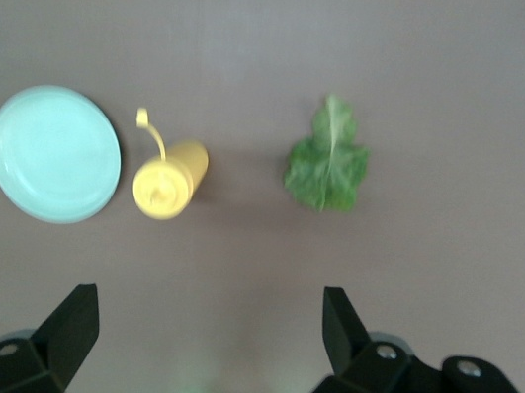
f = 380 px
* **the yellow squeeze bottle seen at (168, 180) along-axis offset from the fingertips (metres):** 0.244
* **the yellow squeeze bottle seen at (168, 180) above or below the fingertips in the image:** above
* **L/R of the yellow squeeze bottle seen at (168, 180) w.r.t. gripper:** left
